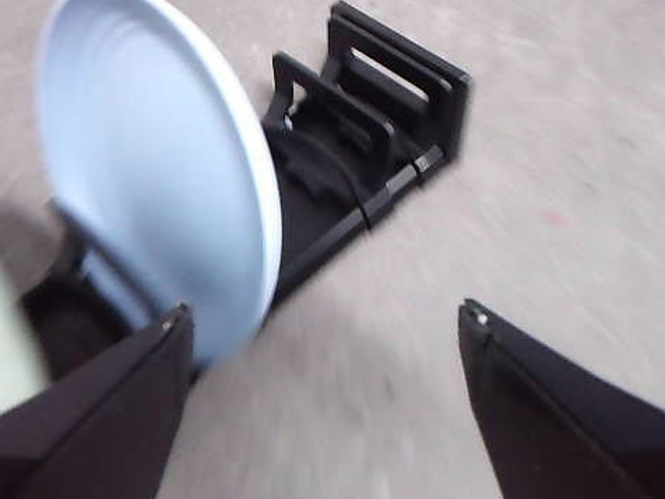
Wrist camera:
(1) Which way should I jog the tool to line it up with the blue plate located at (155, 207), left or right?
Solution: Left
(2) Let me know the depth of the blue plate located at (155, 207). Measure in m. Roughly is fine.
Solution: 0.34 metres
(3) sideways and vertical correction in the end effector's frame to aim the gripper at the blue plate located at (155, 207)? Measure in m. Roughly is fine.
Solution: 0.09 metres to the left, then 0.05 metres down
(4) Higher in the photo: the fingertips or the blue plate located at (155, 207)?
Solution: The blue plate located at (155, 207)
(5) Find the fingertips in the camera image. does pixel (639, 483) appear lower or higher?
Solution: Lower
